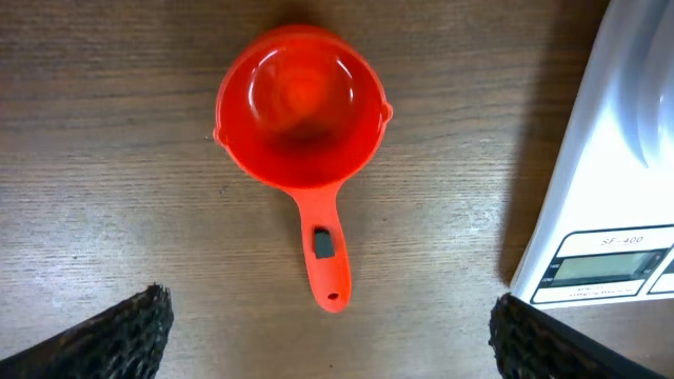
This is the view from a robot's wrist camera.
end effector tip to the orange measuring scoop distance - 3 inches
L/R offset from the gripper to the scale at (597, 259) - Right by 5 inches
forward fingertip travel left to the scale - 3 inches
